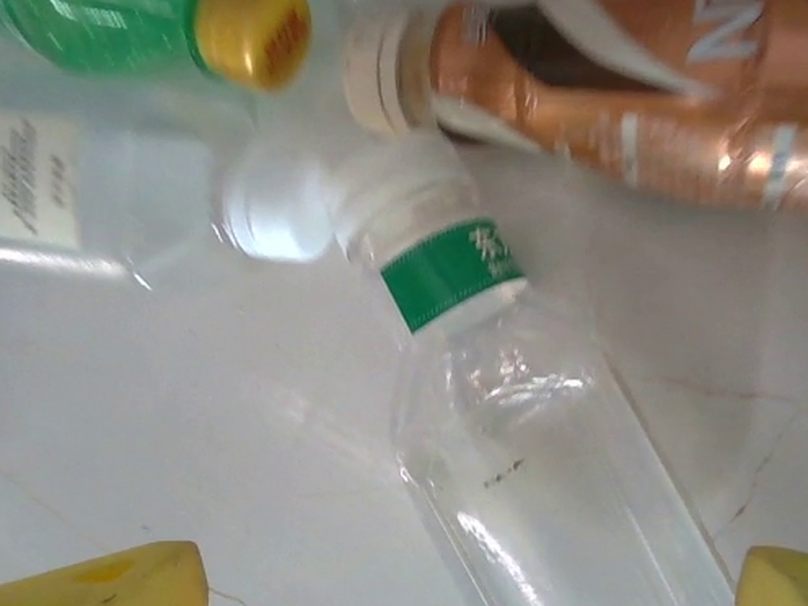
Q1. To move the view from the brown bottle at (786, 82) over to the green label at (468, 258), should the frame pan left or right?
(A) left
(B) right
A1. (A) left

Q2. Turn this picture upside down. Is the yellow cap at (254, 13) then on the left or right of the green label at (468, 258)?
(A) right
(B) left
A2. (A) right

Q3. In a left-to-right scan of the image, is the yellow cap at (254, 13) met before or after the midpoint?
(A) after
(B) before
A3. (B) before

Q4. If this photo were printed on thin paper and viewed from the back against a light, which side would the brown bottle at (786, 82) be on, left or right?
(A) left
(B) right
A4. (A) left

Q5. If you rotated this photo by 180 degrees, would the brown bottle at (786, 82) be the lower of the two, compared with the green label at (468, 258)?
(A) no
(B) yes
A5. (B) yes

